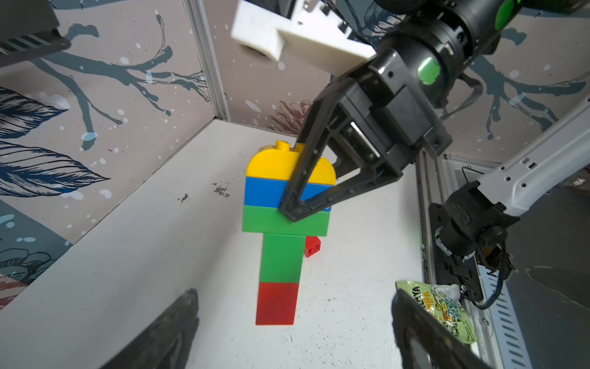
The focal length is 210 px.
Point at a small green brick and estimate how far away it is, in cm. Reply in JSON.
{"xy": [283, 247], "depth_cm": 15.5}
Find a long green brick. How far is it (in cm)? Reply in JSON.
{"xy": [263, 219], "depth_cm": 14.6}
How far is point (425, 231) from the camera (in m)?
0.462
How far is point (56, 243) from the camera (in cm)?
44.3
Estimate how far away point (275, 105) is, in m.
0.727
